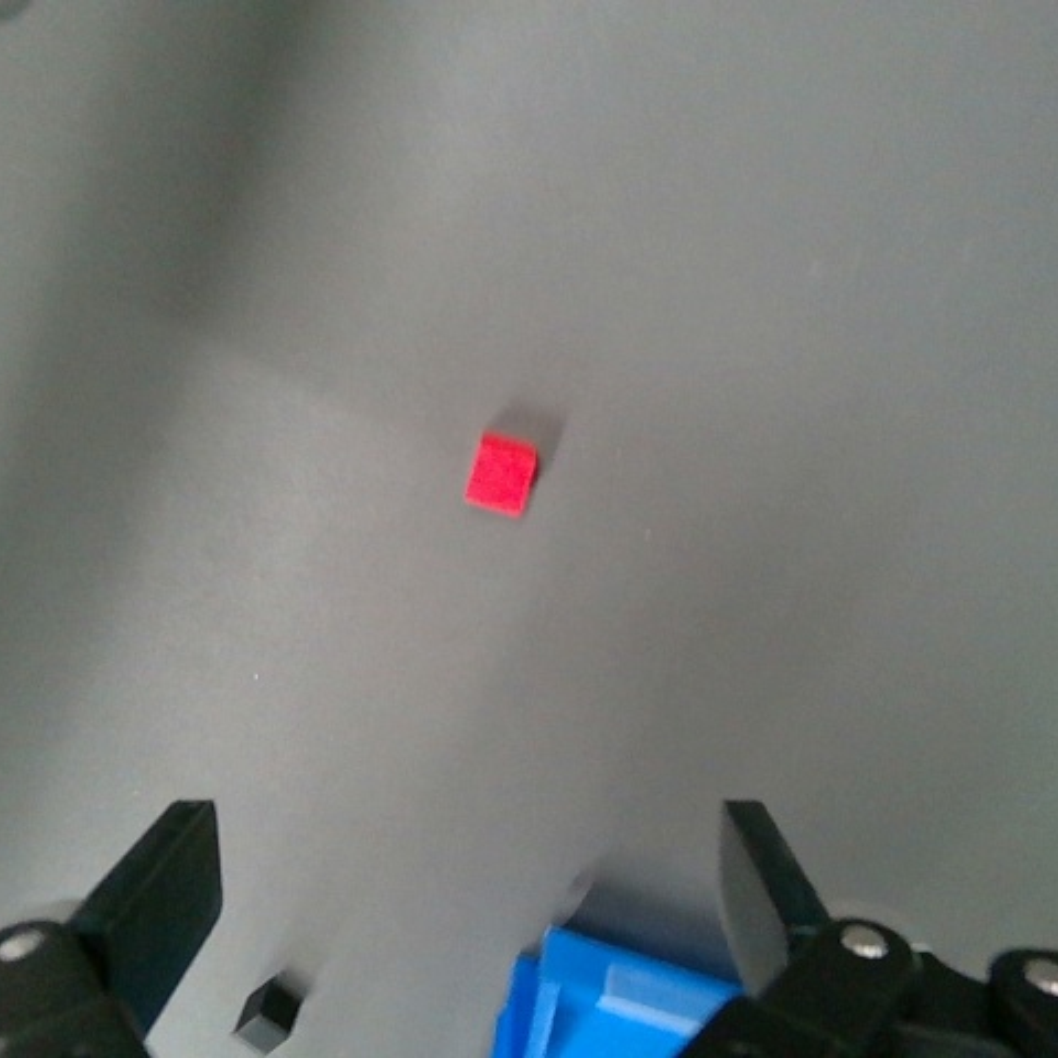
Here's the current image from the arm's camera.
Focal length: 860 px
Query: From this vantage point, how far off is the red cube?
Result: approx. 19.9 inches
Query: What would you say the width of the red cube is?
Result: approx. 1.3 inches
